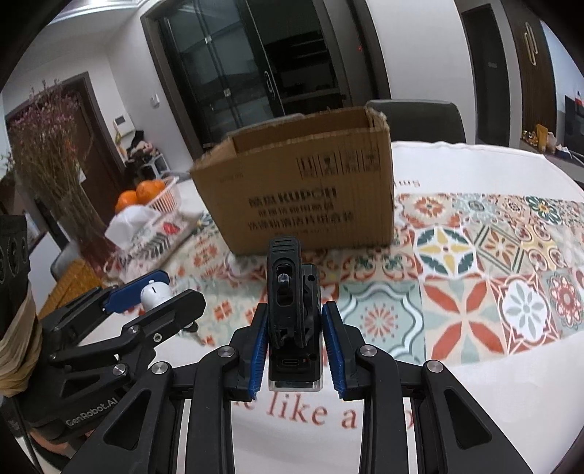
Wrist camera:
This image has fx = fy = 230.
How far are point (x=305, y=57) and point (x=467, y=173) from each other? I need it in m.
3.315 m
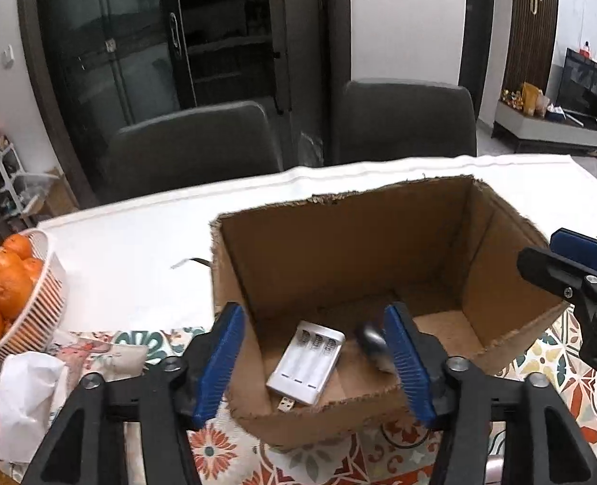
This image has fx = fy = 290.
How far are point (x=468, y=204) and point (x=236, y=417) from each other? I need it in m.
0.255 m
